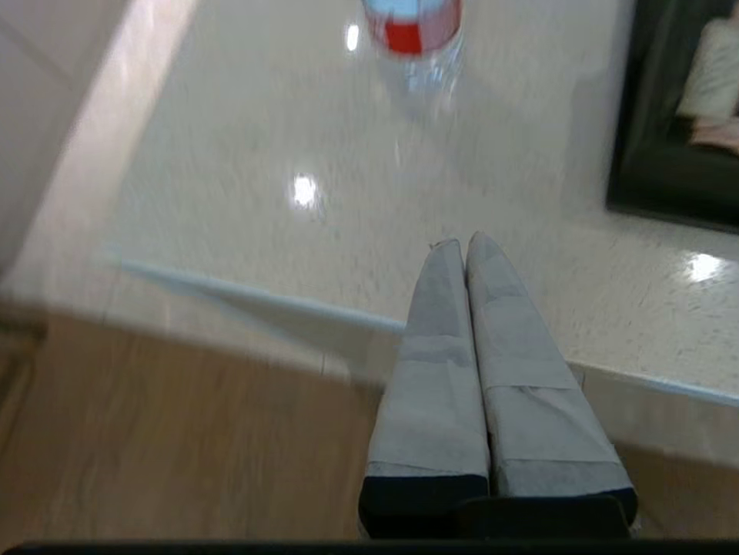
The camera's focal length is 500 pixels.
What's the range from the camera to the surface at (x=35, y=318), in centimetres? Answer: 127.3 centimetres
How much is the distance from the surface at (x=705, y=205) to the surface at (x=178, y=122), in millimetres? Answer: 392 millimetres
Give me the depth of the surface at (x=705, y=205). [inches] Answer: 11.9 inches
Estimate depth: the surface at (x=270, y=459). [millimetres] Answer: 1061 millimetres
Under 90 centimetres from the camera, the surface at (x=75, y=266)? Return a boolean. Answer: false
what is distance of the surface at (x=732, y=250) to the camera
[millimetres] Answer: 313 millimetres
